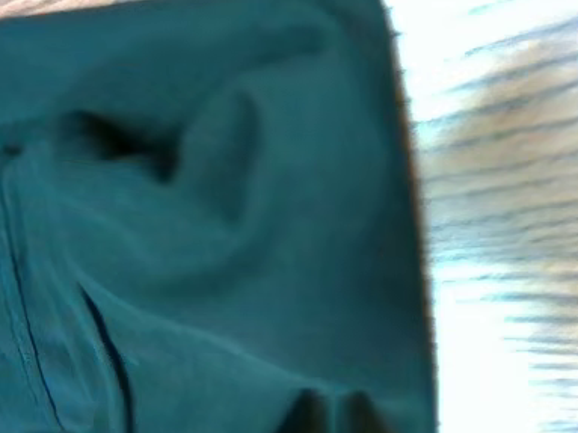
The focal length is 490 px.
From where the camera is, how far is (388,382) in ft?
0.627

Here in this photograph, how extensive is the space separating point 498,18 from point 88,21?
14.2cm

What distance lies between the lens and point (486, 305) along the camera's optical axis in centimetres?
17.3

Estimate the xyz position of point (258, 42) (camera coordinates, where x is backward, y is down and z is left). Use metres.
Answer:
(-0.167, -0.058, 0.010)

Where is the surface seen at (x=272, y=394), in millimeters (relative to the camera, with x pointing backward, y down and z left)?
(-210, 77, 7)

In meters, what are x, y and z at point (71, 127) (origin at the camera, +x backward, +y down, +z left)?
(-0.196, -0.034, 0.083)

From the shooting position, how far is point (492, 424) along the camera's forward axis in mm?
188

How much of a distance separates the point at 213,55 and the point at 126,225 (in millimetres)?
74

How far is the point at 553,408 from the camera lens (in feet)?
0.580

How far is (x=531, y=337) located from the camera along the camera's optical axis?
0.171m

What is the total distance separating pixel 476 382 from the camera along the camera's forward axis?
18.4 centimetres

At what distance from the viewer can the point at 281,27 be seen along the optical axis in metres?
0.162

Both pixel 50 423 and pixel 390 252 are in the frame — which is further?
pixel 50 423

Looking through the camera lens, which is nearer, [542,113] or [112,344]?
[542,113]

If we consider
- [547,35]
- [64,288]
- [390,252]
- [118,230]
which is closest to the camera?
[547,35]

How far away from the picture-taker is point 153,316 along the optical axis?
207 mm

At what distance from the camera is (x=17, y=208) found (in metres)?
0.217

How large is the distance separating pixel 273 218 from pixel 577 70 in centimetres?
10.9

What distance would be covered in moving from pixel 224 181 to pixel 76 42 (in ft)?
0.247

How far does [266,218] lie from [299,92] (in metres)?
0.046

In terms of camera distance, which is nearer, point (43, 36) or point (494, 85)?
point (494, 85)

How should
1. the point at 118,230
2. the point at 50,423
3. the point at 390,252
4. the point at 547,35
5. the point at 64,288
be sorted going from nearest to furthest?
the point at 547,35 → the point at 390,252 → the point at 118,230 → the point at 64,288 → the point at 50,423

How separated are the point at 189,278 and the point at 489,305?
11.5 cm
